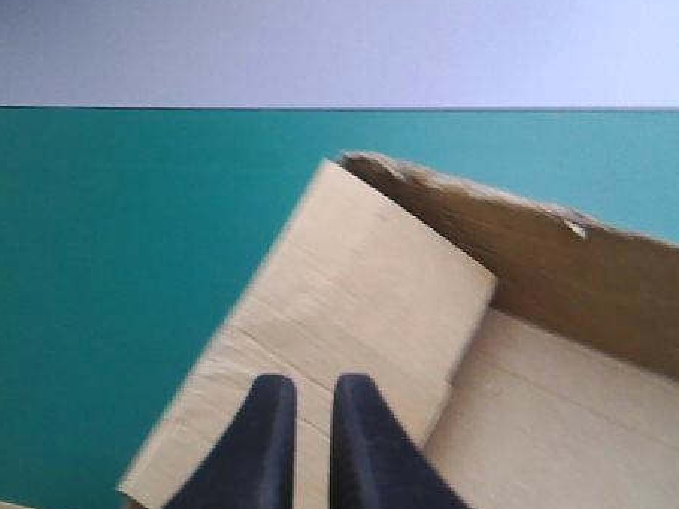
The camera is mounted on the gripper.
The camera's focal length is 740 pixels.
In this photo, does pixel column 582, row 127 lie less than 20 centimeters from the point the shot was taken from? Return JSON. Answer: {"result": false}
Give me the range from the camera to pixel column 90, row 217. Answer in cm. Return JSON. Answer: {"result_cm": 52.5}
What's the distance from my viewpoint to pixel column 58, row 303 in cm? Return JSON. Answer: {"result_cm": 49.4}
